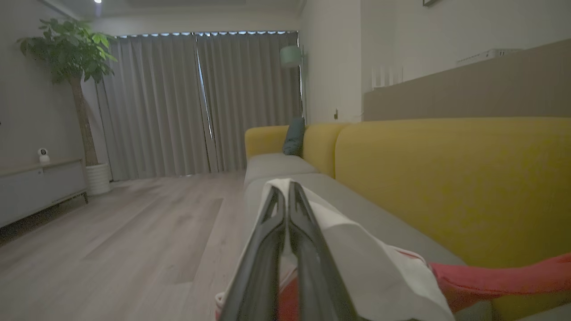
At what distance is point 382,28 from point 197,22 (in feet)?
8.834

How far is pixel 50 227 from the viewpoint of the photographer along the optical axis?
1687 millimetres

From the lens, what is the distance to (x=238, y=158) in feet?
11.617

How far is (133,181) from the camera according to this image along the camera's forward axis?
3272 millimetres

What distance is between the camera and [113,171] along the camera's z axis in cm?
327.6

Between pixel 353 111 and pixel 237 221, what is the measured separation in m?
1.294

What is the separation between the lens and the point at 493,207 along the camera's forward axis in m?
0.488

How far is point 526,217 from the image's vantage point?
0.422 meters

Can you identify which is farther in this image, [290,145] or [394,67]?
[290,145]

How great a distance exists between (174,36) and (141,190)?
7.316ft

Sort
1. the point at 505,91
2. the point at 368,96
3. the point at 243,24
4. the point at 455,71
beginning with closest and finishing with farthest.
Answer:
the point at 505,91, the point at 455,71, the point at 368,96, the point at 243,24

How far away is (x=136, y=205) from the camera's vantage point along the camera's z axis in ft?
6.973

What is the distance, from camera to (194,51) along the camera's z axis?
10.339 feet

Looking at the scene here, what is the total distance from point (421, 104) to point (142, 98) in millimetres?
3564

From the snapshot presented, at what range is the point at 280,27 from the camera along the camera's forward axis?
3.232 metres

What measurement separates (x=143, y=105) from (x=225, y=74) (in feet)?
4.271

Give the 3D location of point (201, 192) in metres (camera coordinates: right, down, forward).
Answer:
(-0.932, 0.249, 2.414)

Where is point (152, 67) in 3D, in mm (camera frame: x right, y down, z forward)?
(-1934, -1495, 3112)

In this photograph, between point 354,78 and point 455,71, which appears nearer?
point 455,71

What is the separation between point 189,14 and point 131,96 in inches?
57.23

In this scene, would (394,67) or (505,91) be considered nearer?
(505,91)

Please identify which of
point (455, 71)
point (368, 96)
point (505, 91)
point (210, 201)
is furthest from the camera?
point (210, 201)

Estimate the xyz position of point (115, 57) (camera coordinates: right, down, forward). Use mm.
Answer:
(-2436, -1621, 3017)
